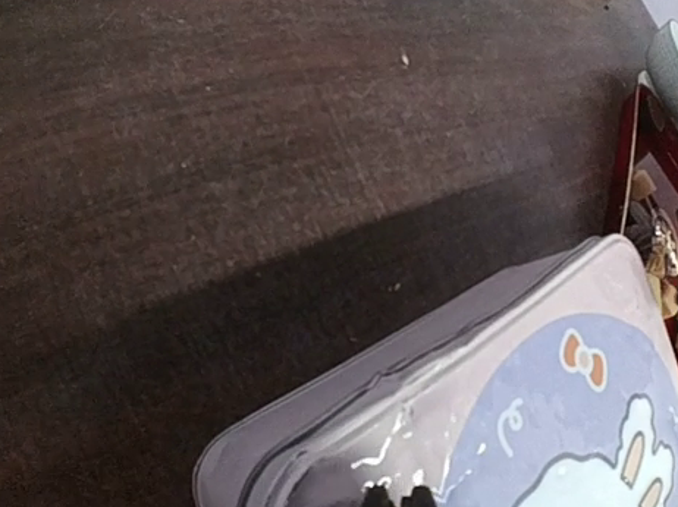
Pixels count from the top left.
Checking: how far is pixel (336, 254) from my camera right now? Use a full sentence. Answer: The camera is separated from pixel (336, 254) by 17.8cm.
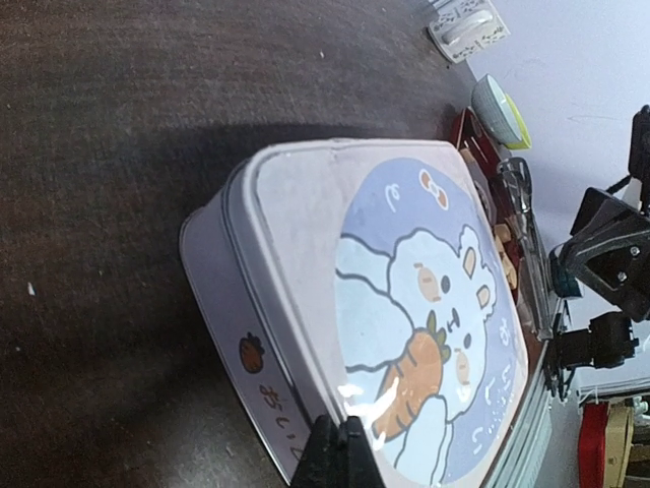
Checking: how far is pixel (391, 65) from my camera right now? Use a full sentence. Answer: The camera is separated from pixel (391, 65) by 32.9cm.
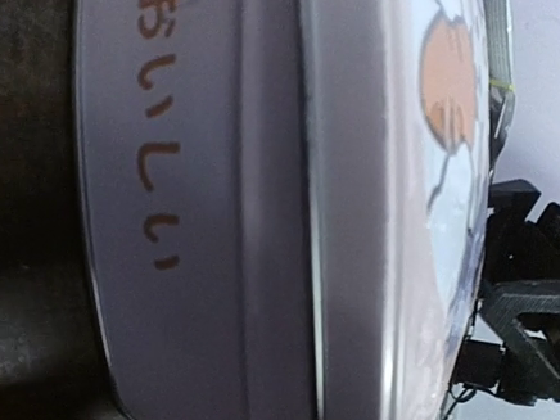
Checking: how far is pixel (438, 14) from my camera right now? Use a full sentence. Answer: The camera is separated from pixel (438, 14) by 6.7cm.
